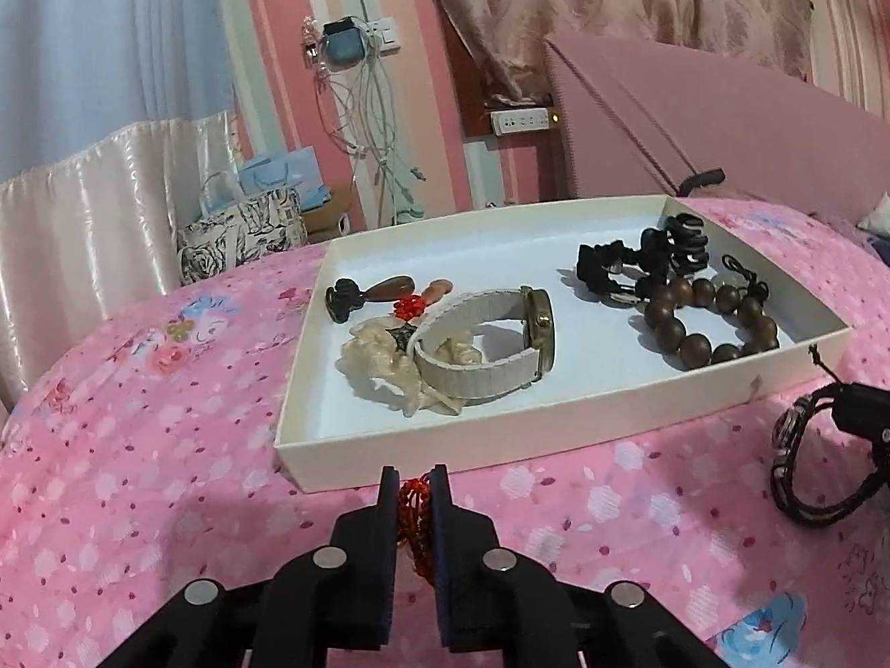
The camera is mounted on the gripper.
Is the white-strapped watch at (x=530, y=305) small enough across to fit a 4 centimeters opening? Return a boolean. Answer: False
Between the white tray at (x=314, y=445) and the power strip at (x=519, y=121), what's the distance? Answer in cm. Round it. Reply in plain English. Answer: The distance separating the white tray at (x=314, y=445) and the power strip at (x=519, y=121) is roughly 100 centimeters.
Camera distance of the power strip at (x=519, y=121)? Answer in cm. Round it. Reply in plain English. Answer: The distance from the camera to the power strip at (x=519, y=121) is 85 centimeters.
